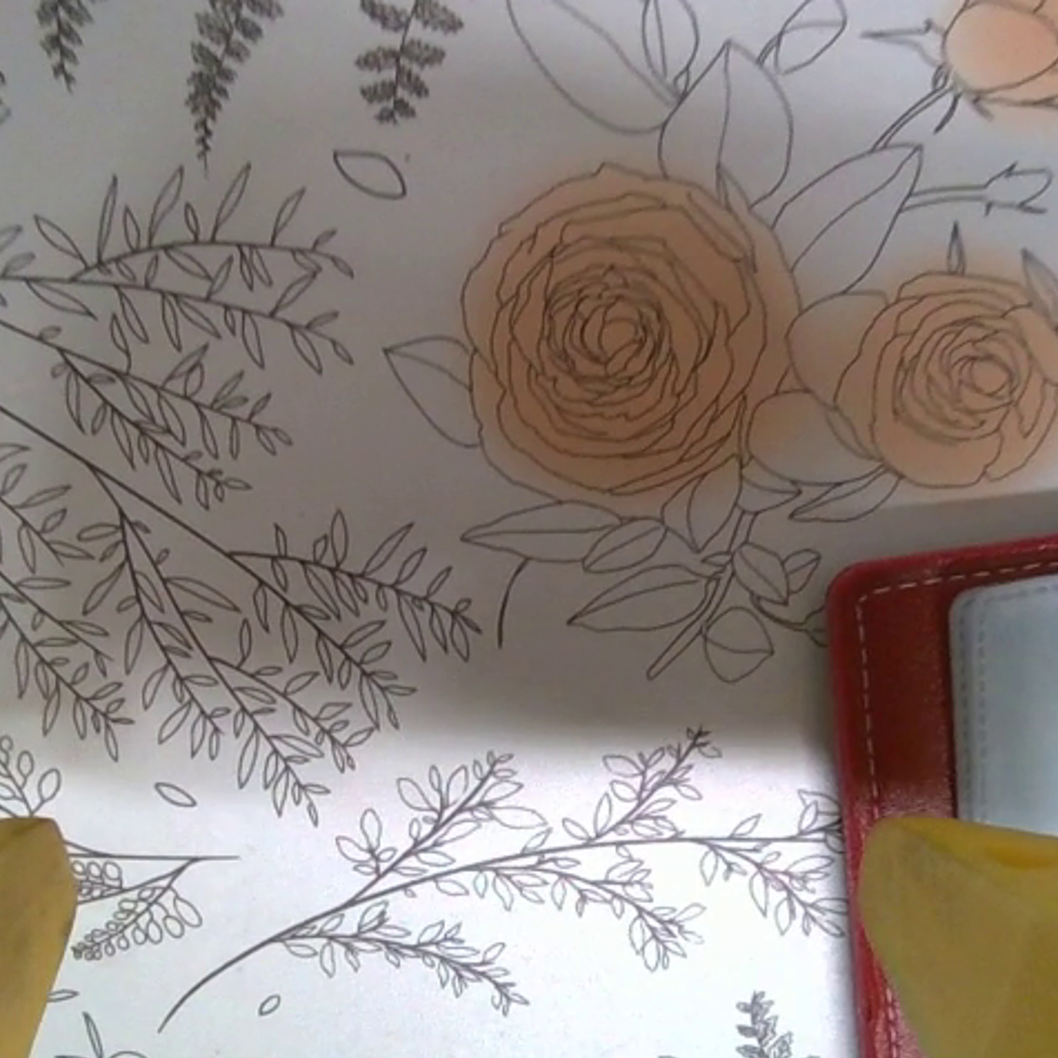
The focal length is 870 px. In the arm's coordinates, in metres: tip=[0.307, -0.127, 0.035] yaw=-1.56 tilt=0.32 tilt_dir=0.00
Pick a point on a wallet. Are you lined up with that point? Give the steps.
Wallet: at (1010, 676)
Where the gripper would land: (495, 770)
Offset right in the image ~ 0.067 m
Offset up in the image ~ 0.012 m
Image right, in the arm's axes = (cos(yaw), sin(yaw)) = (cos(-1.56), sin(-1.56)) = (0.011, -1.000)
Image up, in the arm's axes = (-sin(yaw), cos(yaw)) = (1.000, 0.011)
Move = offset right * image right + offset up * image up = 0.067 * (0.011, -1.000) + 0.012 * (1.000, 0.011) = (0.013, -0.067) m
Target = tip + move = (0.307, -0.127) + (0.013, -0.067) = (0.320, -0.194) m
Distance to move = sqrt(0.013**2 + (-0.067)**2) = 0.068 m
Lined up (within 0.02 m)? 0.068 >= 0.02, so no
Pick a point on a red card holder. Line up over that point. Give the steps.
Red card holder: at (890, 605)
Where the gripper would land: (495, 770)
Offset right in the image ~ 0.050 m
Offset up in the image ~ 0.022 m
Image right, in the arm's axes = (cos(yaw), sin(yaw)) = (cos(-1.56), sin(-1.56)) = (0.011, -1.000)
Image up, in the arm's axes = (-sin(yaw), cos(yaw)) = (1.000, 0.011)
Move = offset right * image right + offset up * image up = 0.050 * (0.011, -1.000) + 0.022 * (1.000, 0.011) = (0.023, -0.050) m
Target = tip + move = (0.307, -0.127) + (0.023, -0.050) = (0.330, -0.177) m
Distance to move = sqrt(0.023**2 + (-0.050)**2) = 0.055 m
Lined up before the move (within 0.02 m)? 0.055 >= 0.02, so no
